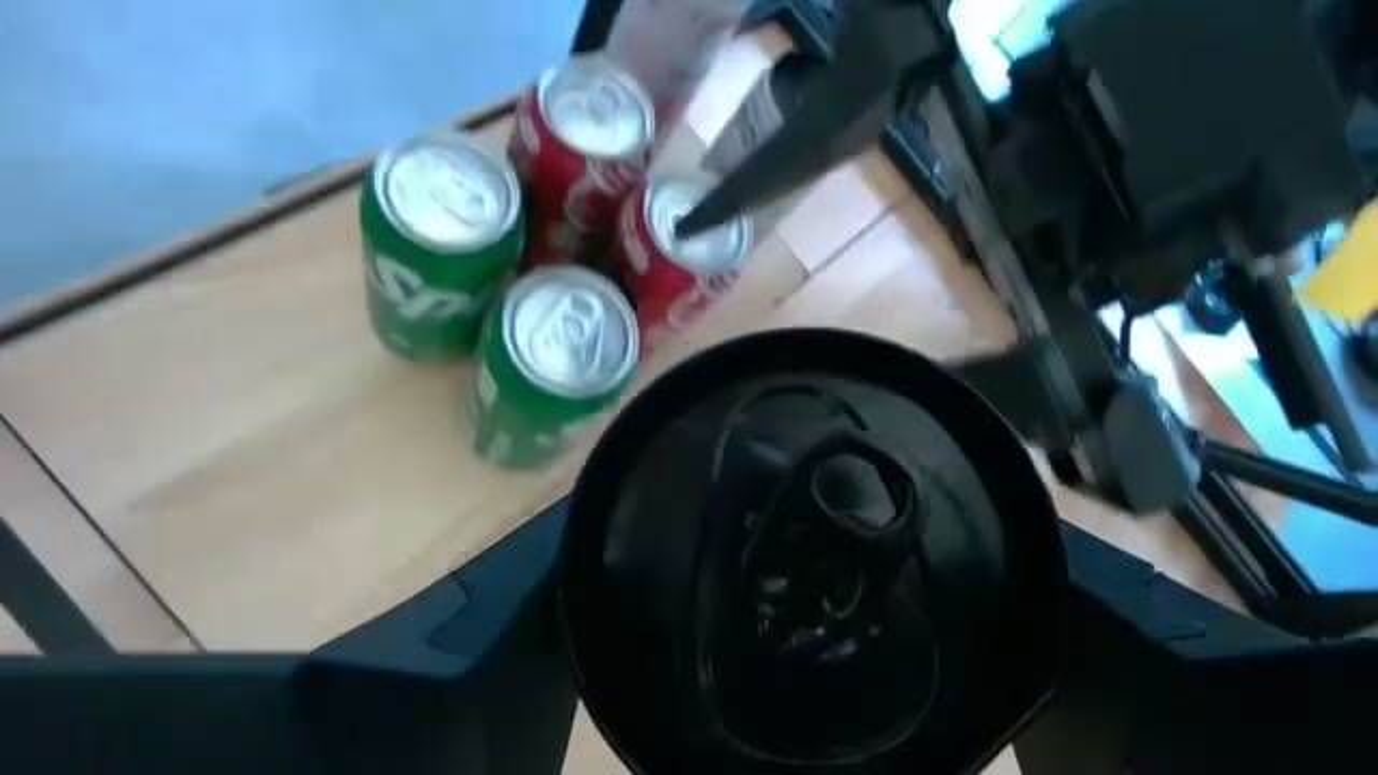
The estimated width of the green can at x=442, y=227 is 61 millimetres.
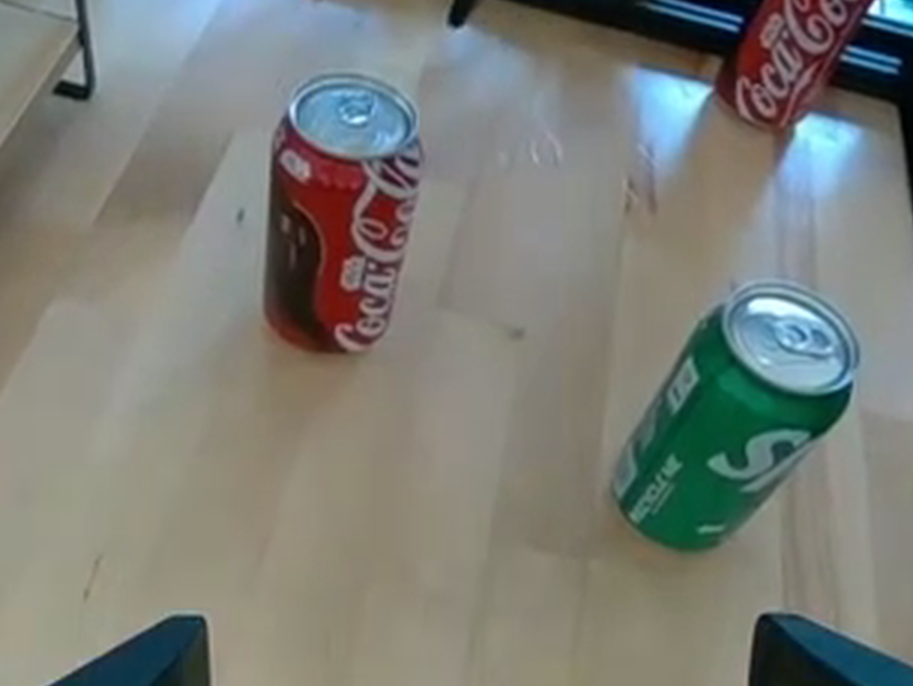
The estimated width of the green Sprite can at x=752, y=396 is 60 millimetres.
